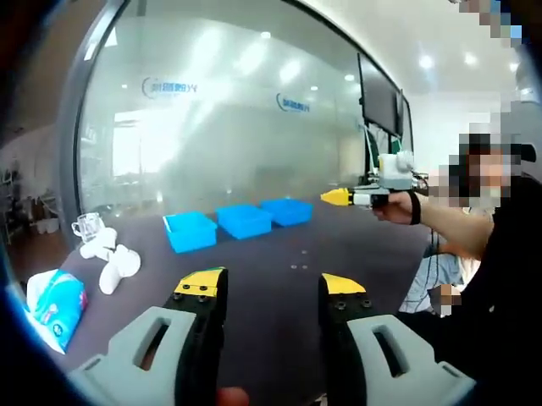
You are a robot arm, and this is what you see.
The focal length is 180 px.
How much distance separates the camera from the point at [383, 257]? Use a full sentence. -> Looking through the camera, the point at [383, 257] is about 34.1 centimeters away.
Determine whether the point at [293, 165] or the point at [207, 156] is closer to the camera. Use a full sentence. -> Checking the point at [293, 165] against the point at [207, 156], the one with less depth is the point at [207, 156].
Q: distance between the point at [301, 336] and the point at [293, 165]? Use a full sentence. -> From the point at [301, 336] to the point at [293, 165] it is 84.3 centimeters.
Estimate how far from the lens the point at [169, 236] is. Use a full sentence. -> The camera's distance to the point at [169, 236] comes out to 37.6 centimeters.
distance from camera to the point at [301, 336]? Use a full sentence. -> The point at [301, 336] lies at roughly 17.1 centimeters from the camera.
Looking at this photo, would you say the point at [269, 201] is nearer to the camera than the point at [318, 244]? Return a boolean. -> False
What is the distance between the point at [269, 201] and the point at [169, 236], measured point to point? Use a full sentence. -> The point at [269, 201] and the point at [169, 236] are 40.6 centimeters apart.
